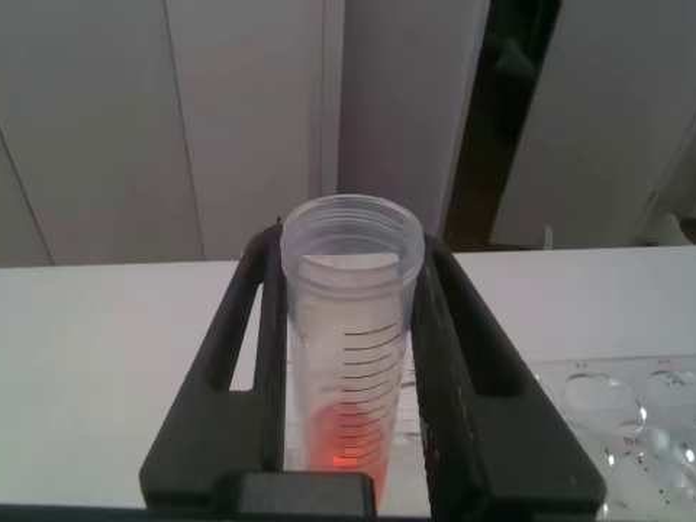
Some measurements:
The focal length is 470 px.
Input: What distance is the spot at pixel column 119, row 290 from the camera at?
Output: 12.5 in
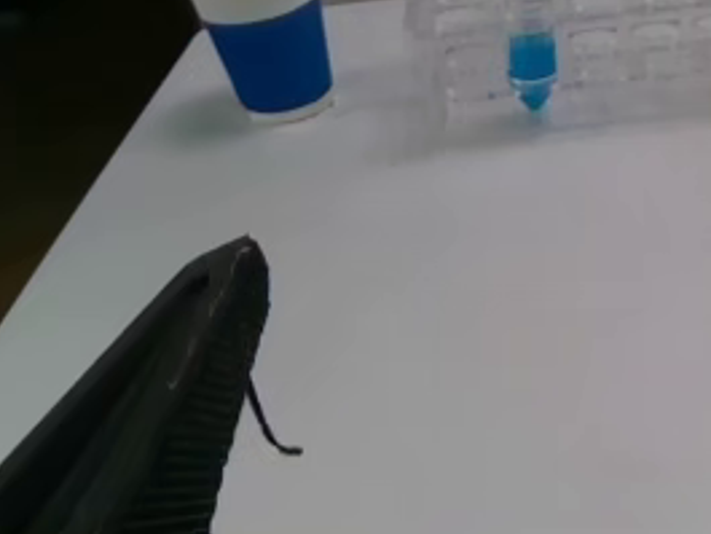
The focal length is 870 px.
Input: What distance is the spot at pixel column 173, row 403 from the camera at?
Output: 3.6 in
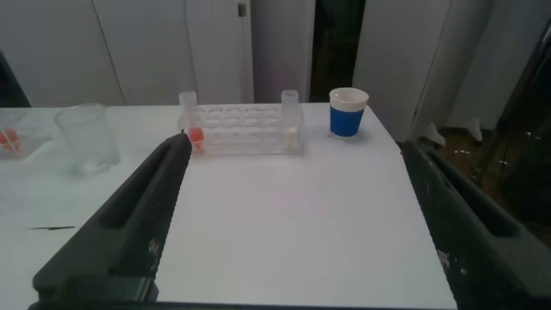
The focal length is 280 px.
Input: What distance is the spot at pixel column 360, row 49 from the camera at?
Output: 60.2 in
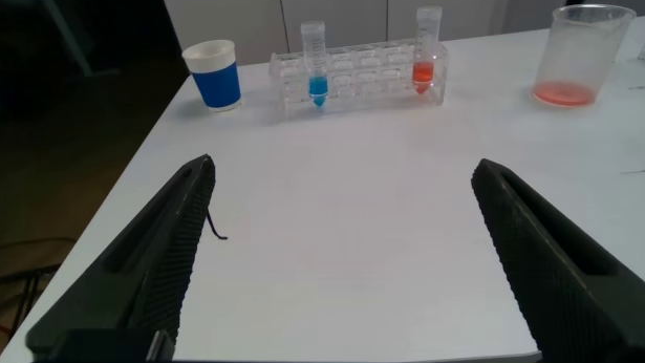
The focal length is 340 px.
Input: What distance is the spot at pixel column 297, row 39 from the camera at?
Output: 52.9 in
